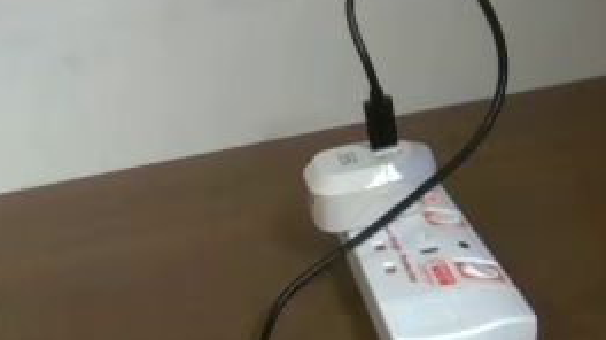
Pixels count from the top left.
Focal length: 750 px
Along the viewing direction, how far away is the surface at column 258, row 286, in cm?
43.9
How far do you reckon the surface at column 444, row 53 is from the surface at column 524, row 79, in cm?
6.7
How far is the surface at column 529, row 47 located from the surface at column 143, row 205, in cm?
31.8
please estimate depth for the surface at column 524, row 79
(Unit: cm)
64.3
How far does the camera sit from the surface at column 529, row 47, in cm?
63.3
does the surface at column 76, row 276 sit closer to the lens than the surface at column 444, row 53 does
Yes.
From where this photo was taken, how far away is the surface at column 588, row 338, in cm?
37.3
